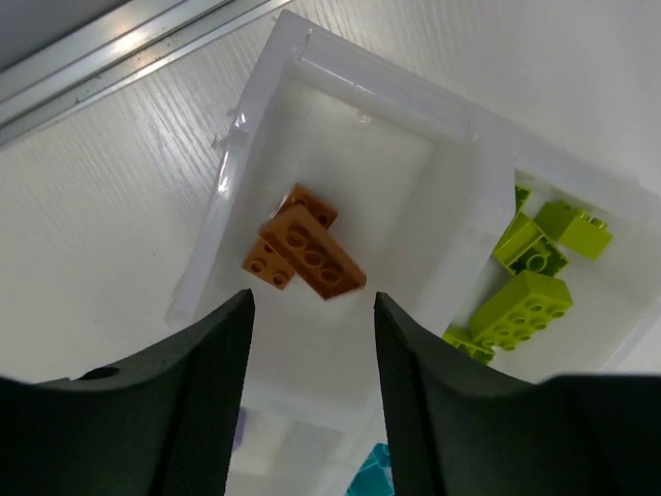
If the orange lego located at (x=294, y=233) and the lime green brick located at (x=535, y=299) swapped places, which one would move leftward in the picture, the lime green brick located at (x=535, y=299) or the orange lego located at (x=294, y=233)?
the lime green brick
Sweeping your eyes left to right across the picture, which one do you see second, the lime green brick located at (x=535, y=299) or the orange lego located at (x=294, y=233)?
the lime green brick
